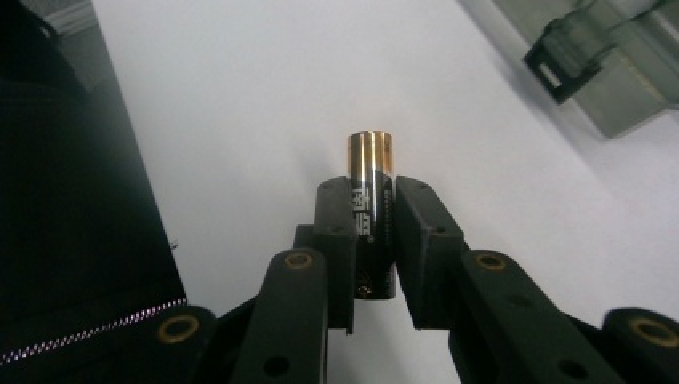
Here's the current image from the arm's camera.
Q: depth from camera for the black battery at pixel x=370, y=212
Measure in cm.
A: I'd say 9.8 cm.
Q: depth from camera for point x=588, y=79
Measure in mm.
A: 135 mm.
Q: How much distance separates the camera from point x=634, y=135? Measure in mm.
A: Somewhere near 151 mm.
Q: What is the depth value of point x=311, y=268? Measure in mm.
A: 70 mm from the camera.
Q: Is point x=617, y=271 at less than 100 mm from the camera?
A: No
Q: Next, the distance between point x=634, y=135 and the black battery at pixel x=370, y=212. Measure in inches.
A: Close to 5.3 in.
